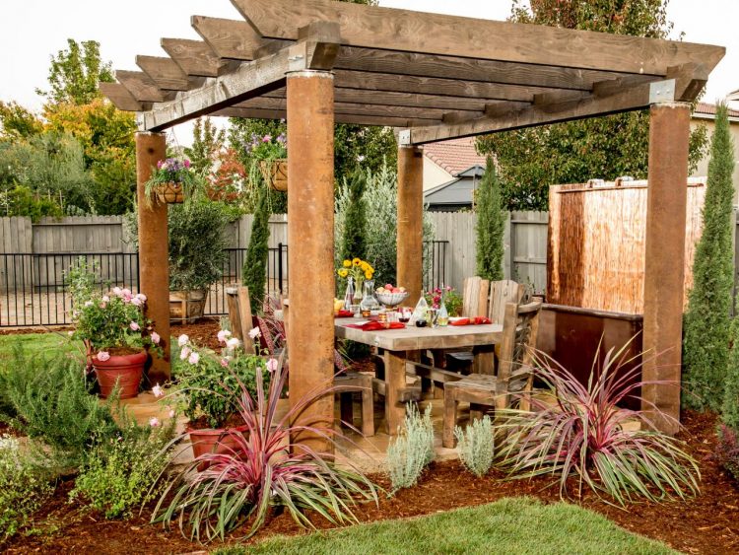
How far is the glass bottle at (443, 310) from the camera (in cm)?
584.2
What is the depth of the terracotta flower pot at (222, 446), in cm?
440.4
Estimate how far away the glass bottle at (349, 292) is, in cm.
677.7
